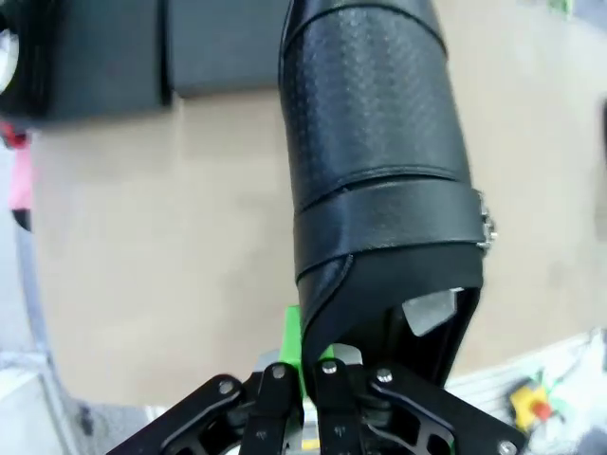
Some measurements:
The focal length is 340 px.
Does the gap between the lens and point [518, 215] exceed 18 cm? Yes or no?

yes

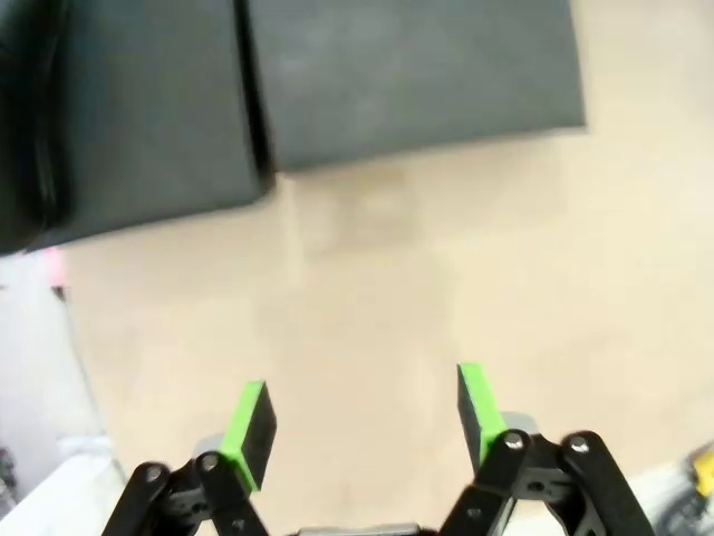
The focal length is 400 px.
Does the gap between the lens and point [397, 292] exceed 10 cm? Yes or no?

yes

